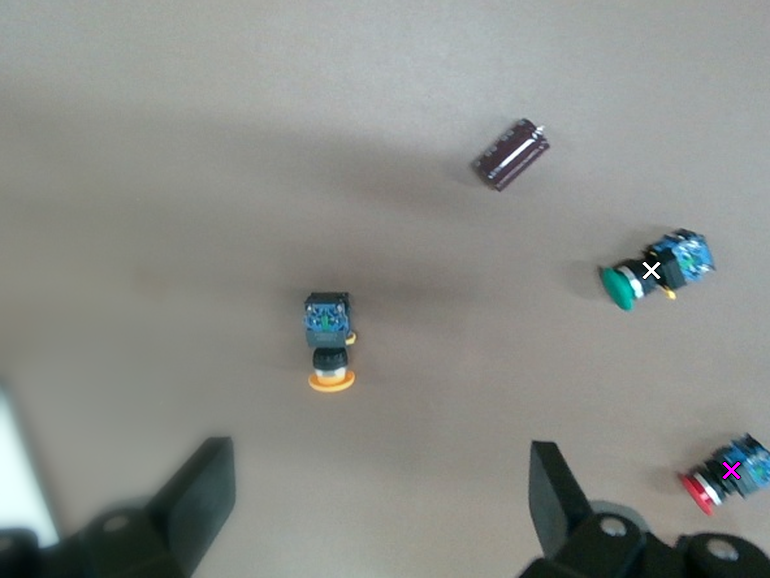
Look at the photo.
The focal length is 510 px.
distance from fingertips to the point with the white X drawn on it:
0.31 m
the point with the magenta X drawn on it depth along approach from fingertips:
0.27 m
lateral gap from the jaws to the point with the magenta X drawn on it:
0.30 m right
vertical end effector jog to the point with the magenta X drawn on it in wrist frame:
0.16 m down
